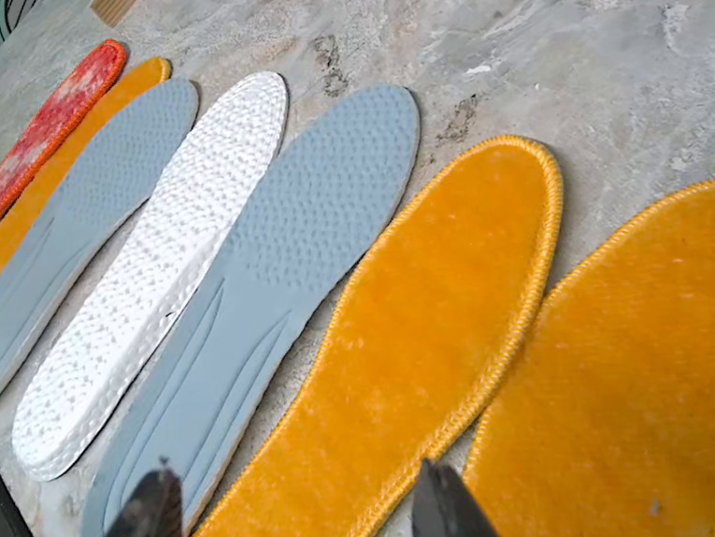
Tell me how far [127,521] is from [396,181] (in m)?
0.23

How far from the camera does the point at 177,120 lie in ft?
1.31

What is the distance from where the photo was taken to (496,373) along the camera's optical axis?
0.23 m

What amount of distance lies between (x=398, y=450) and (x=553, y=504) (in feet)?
0.17

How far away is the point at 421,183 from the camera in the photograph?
0.29 m

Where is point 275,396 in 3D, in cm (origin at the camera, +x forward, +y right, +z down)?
(27.5, -3.7, 4.9)

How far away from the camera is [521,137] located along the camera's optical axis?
10.51 inches

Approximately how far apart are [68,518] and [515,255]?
0.23 meters

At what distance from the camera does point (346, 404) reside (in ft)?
0.82

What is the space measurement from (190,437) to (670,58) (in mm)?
245

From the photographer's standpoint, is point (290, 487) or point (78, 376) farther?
point (78, 376)

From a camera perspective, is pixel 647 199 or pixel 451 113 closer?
pixel 647 199

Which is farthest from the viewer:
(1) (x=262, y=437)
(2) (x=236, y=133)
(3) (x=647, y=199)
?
(2) (x=236, y=133)

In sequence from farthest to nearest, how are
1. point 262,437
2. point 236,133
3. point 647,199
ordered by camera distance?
point 236,133
point 262,437
point 647,199

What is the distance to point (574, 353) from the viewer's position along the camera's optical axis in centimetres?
22.2

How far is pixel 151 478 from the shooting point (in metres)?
0.09

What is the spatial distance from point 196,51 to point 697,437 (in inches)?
14.70

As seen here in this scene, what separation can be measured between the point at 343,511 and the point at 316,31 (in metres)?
0.26

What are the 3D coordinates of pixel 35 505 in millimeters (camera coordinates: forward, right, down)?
(315, -163, 110)

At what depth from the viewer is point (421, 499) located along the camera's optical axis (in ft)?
0.30

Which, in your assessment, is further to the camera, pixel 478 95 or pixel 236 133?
pixel 236 133

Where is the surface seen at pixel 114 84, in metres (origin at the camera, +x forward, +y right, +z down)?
(0.475, -0.196, -0.138)

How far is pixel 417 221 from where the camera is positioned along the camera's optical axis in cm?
27.2
